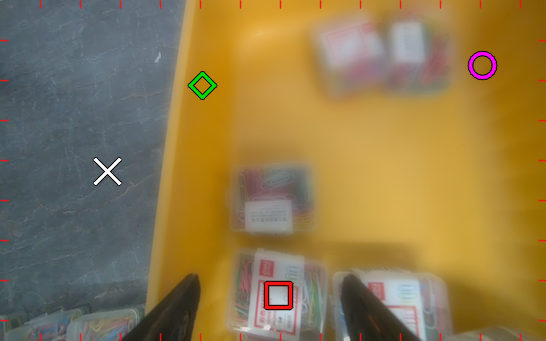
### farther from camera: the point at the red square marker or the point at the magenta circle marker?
the point at the magenta circle marker

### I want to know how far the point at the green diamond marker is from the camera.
around 5.5 inches

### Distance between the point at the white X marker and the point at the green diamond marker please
around 5.7 inches

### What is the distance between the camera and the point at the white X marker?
around 7.7 inches

